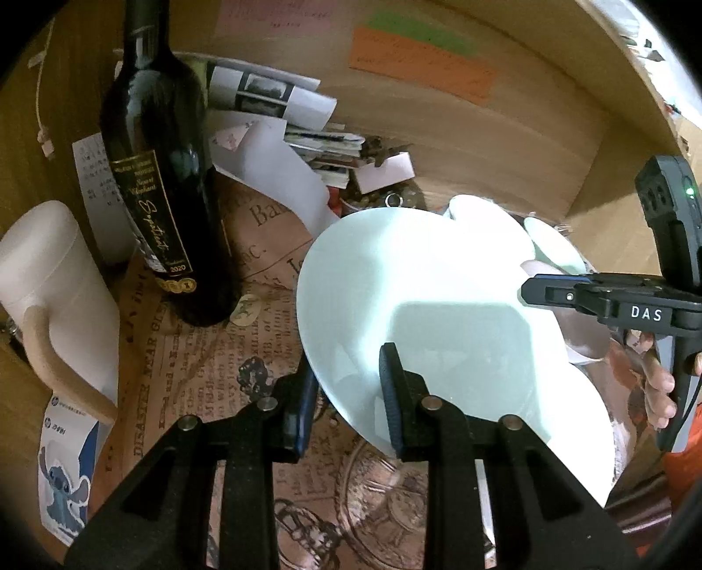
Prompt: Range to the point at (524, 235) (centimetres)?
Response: Maybe 34.2 centimetres.

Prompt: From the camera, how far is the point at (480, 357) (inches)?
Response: Maybe 5.7 inches.

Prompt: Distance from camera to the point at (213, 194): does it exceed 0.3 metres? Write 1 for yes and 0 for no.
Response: 0

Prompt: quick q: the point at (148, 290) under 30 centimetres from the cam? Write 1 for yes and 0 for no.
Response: 1

